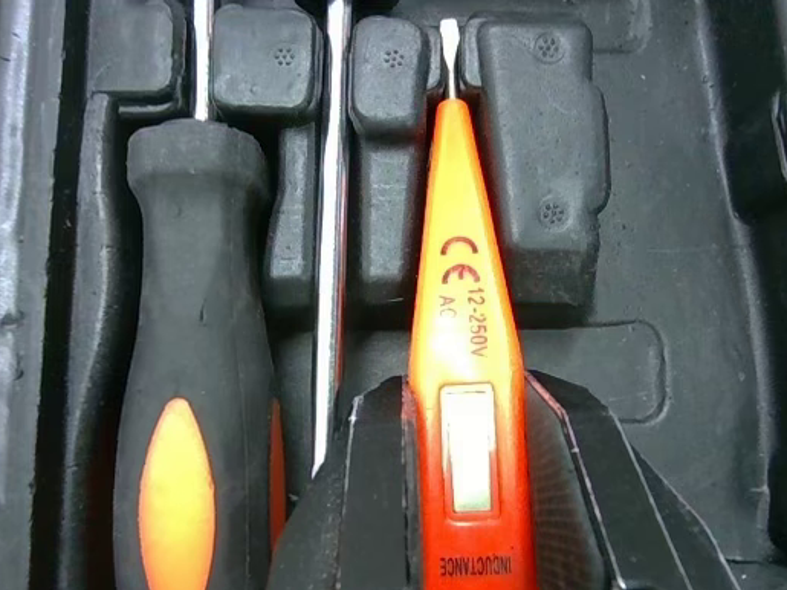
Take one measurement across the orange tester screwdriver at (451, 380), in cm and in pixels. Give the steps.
Real size ≈ 1.8 cm
Endpoints: (405, 383), (524, 376)
Apparent size = √((524 − 405)² + (383 − 376)²) = 119 px
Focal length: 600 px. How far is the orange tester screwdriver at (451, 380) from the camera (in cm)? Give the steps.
Distance from the camera = focal length × real size ÷ apparent size = 600 × 1.8 ÷ 119 = 9.1 cm
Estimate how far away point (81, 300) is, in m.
0.093
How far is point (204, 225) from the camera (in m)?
0.092
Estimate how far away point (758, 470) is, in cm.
11.2
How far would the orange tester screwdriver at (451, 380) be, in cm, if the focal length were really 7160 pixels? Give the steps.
Distance from the camera = focal length × real size ÷ apparent size = 7160 × 1.8 ÷ 119 = 108.3 cm
